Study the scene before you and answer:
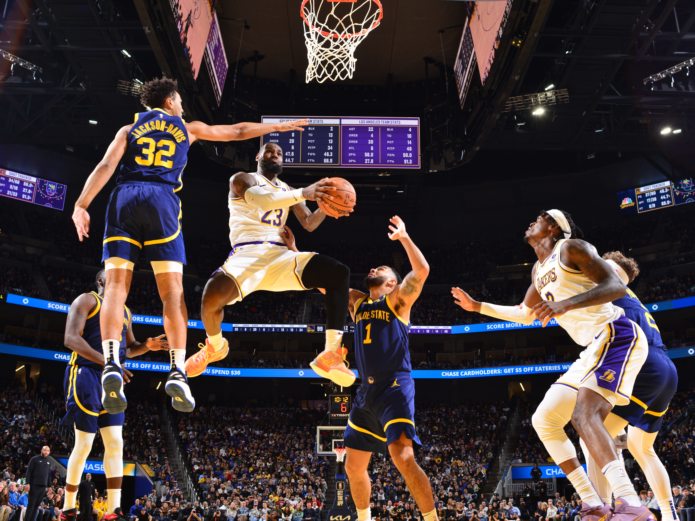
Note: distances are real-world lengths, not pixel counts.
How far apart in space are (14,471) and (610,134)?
2122cm

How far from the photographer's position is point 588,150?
2248 cm

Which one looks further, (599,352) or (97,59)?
(97,59)

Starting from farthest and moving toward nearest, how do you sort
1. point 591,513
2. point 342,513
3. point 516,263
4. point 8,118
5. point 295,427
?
point 516,263 > point 295,427 > point 8,118 > point 342,513 > point 591,513

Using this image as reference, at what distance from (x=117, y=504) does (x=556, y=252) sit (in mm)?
4220

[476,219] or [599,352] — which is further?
[476,219]

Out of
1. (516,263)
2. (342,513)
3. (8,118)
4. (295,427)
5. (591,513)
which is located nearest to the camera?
(591,513)

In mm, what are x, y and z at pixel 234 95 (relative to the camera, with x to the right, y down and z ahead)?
(-3593, -5236, 20078)

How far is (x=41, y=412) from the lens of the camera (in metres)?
24.5

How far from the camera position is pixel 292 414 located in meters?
28.3

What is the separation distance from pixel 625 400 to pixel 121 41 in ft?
47.9

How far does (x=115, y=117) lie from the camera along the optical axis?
18.8 metres

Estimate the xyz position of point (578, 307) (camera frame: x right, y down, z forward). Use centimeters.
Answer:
(156, 31, 428)

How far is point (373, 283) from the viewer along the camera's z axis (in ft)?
19.0

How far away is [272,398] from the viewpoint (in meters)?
30.4

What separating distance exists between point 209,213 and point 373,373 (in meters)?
28.6

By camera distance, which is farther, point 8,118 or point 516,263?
point 516,263

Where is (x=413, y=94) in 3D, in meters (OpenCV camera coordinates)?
(2.38, -6.02, 22.99)

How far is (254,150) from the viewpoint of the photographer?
18.3 m

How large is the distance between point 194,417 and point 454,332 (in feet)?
39.5

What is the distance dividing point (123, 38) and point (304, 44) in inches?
263

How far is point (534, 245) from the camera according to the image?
529 centimetres

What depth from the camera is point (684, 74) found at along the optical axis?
1769cm
